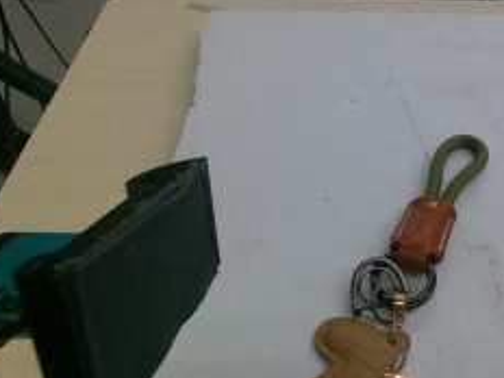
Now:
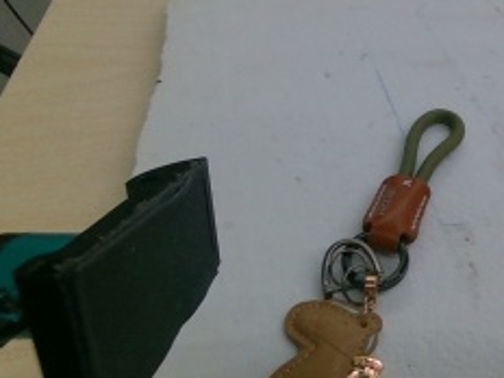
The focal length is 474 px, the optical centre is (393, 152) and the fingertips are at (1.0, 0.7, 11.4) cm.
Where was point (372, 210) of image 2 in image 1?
[399, 230]
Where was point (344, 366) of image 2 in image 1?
out of view
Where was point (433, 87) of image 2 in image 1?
[456, 114]
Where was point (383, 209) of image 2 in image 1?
[410, 229]
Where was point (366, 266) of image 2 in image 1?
[394, 284]
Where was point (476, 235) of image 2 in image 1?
[502, 258]
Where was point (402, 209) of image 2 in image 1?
[430, 230]
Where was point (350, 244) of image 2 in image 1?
[379, 263]
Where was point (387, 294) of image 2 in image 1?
[415, 313]
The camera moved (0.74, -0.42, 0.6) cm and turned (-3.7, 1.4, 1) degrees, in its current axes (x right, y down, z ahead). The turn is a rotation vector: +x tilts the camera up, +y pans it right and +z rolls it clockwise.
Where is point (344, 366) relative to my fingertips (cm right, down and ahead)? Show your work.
Match in image 1: out of view, so can't triangulate
Estimated depth ≈ 16.2 cm
Right of the camera = (x - centre x) · depth / focal length = (344 - 393) · 16.2 / 474 = -1.7 cm
Down from the camera = (y - centre y) · depth / focal length = (366 - 152) · 16.2 / 474 = 7.3 cm
From the fingertips = (right, down, depth) - fingertips = (-1.7, 7.3, 16.2) - (1.0, 0.7, 11.4) = (-2.7, 6.6, 4.8) cm
Is that point where the fingertips would close? no
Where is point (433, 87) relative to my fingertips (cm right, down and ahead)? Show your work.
Match in image 1: (456, 114)
Lens distortion: small
With the camera's turn undone = (456, 114) rotated by (3.7, -1.4, -1) degrees = (444, 82)
Disparity in x = 444 - 433 = 11 px
Pixels from centre = 444 - 393 = 51 px
Depth = (focal length · move right - pixels from centre · move ahead) / disparity = (474 · 0.74 - 51 · 0.6) / 11 = (350.76 - 30.6) / 11 = 320.16 / 11 = 29.1 cm
Right of the camera = (x - centre x) · depth / focal length = (433 - 393) · 29.1 / 474 = 2.5 cm
Down from the camera = (y - centre y) · depth / focal length = (87 - 152) · 29.1 / 474 = -4.0 cm
From the fingertips = (right, down, depth) - fingertips = (2.5, -4.0, 29.1) - (1.0, 0.7, 11.4) = (1.5, -4.7, 17.7) cm
Is that point where the fingertips would close? no
